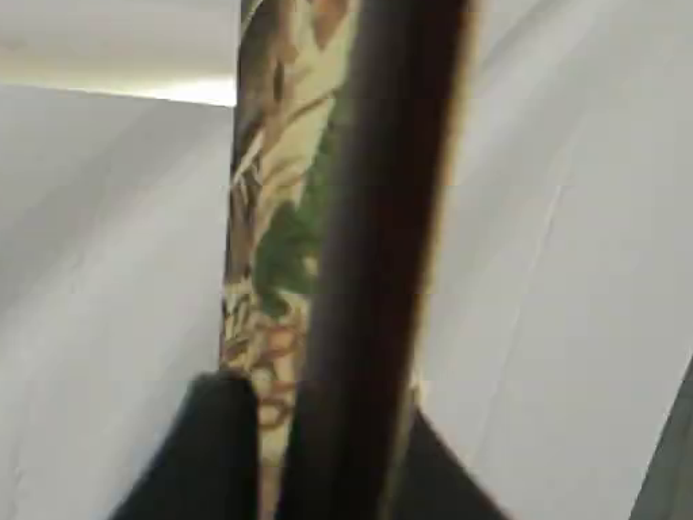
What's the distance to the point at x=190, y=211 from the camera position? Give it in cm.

The camera is 133.6 centimeters from the point at x=190, y=211.

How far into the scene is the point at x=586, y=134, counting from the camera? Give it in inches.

Around 52.4 inches.

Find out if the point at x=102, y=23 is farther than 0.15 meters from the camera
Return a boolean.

True

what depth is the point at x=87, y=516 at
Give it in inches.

56.7 inches, roughly.

